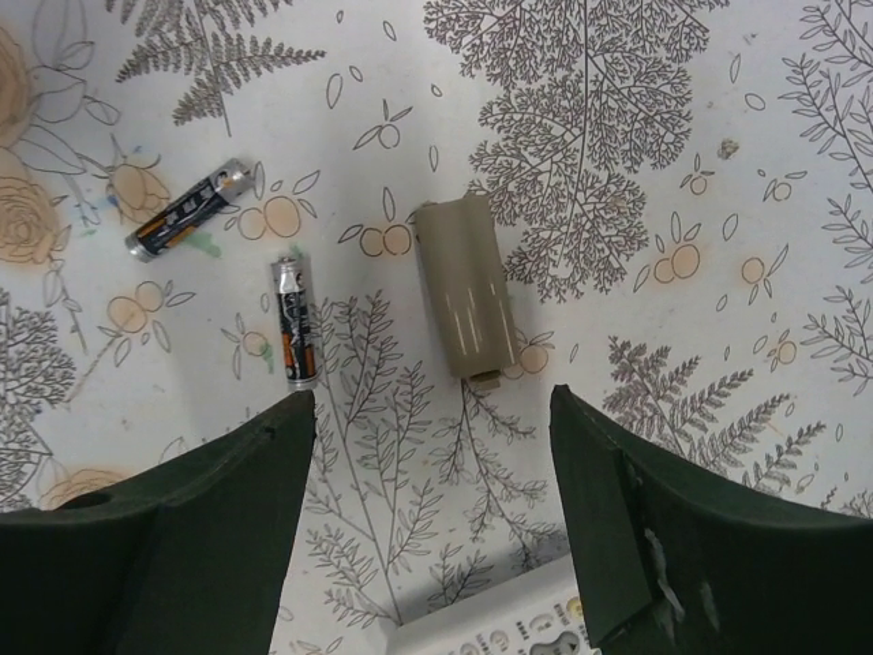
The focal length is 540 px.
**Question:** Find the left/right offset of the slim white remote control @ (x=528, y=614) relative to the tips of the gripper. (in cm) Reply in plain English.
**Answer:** The sideways correction needed to align the end effector with the slim white remote control @ (x=528, y=614) is 3.3 cm right.

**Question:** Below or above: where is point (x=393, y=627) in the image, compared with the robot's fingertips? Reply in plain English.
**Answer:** In the image, point (x=393, y=627) is below the robot's fingertips.

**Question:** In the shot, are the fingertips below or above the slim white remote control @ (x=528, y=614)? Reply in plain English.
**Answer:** The fingertips appear above the slim white remote control @ (x=528, y=614) in the shot.

